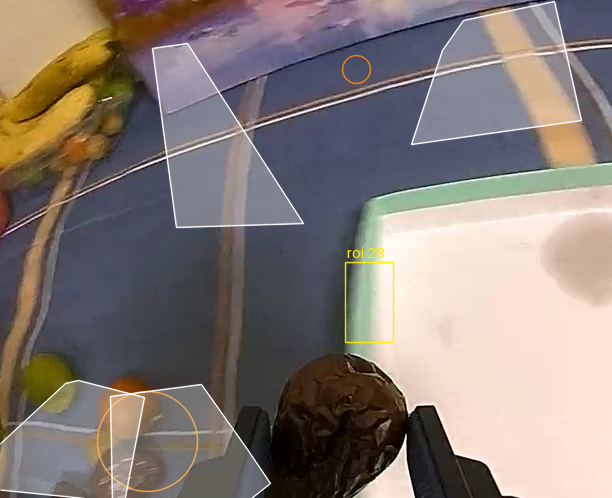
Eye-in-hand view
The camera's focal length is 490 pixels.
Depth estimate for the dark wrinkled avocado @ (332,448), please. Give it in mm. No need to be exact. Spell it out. one hundred ten millimetres
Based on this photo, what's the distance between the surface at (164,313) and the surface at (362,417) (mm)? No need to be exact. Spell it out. two hundred twenty-two millimetres
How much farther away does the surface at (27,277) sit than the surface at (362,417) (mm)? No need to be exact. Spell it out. two hundred ninety-six millimetres
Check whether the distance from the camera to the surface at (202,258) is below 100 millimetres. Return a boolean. false
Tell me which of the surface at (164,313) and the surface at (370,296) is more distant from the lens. the surface at (164,313)
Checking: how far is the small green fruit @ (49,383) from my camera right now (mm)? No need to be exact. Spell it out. two hundred eighty-five millimetres
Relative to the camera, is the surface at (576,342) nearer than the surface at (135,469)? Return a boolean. true
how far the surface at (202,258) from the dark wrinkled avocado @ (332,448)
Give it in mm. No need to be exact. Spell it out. two hundred twenty-one millimetres
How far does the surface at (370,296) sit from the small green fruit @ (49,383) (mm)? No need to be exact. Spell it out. two hundred twenty-one millimetres
